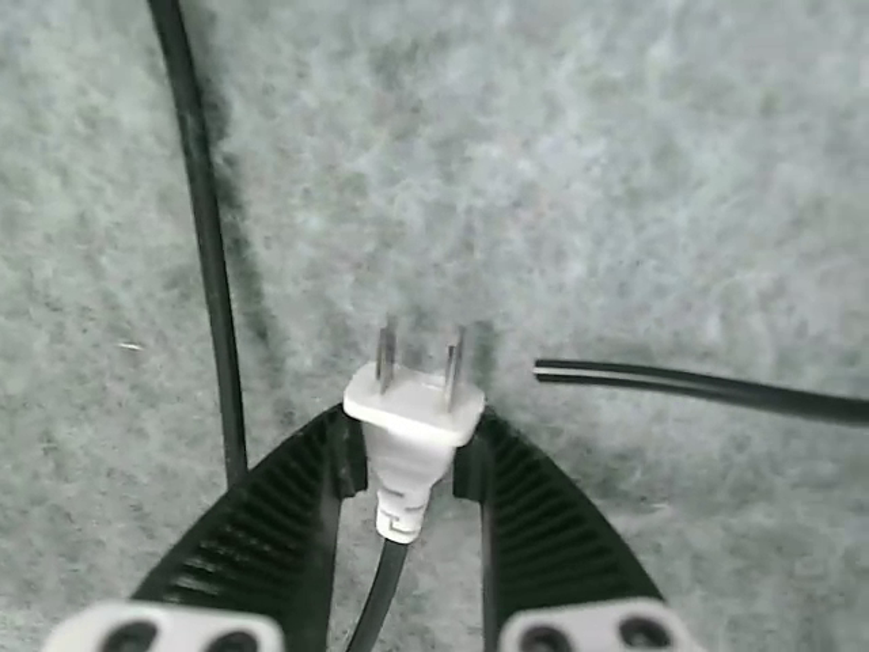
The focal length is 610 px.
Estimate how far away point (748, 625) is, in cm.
12.4
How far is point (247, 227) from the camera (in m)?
0.107
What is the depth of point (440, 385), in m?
0.117
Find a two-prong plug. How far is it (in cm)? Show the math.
Pixel: (410, 405)
Edges: (345, 391), (454, 451)
Size in the image = √((454 − 345)² + (451 − 391)²) = 124 px
True size ≈ 2.3 cm
Distance from the camera = focal length × true size / size in the image = 610 × 2.3 / 124 = 11.3 cm
